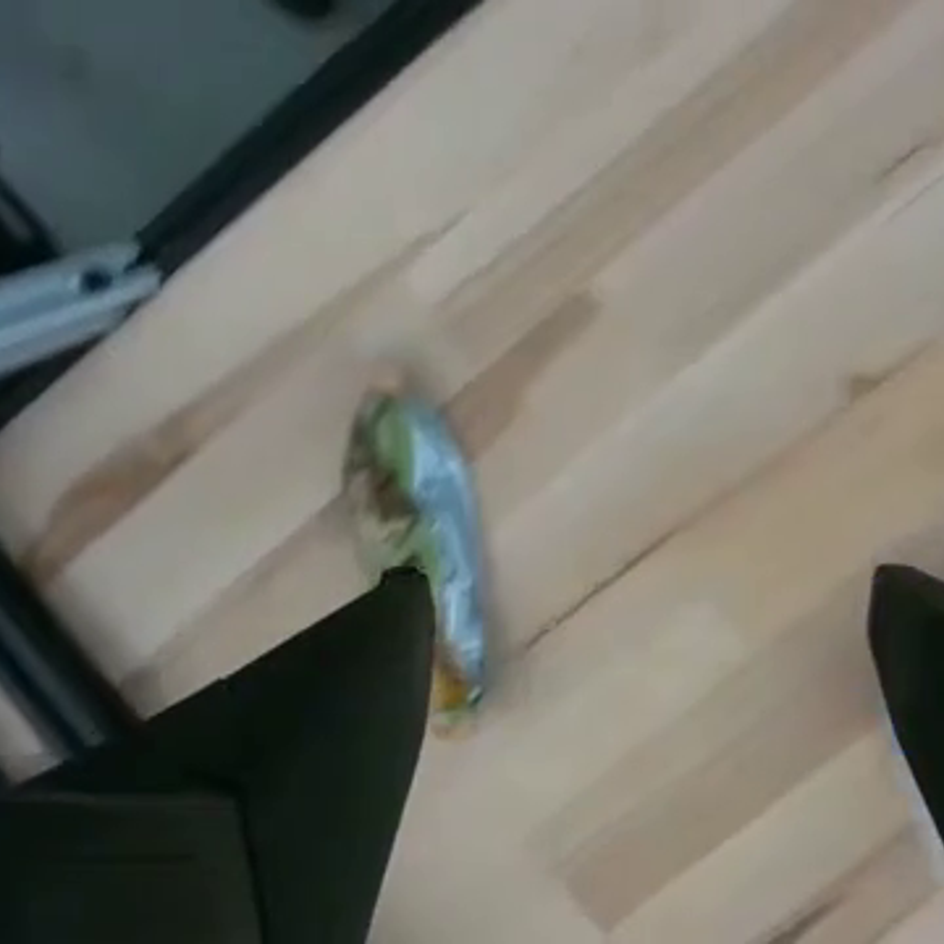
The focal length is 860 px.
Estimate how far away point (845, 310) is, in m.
0.281
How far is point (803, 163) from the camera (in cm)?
28.0
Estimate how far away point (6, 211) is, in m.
0.294
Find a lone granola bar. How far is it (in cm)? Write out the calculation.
Location: (413, 541)
Edge pixels: (384, 383), (465, 730)
Apparent size = sqrt((465 - 384)^2 + (730 - 383)^2) = 356 px
Physical size: about 12.0 cm
Depth = focal length * physical size / apparent size = 860 * 12.0 / 356 = 29.0 cm
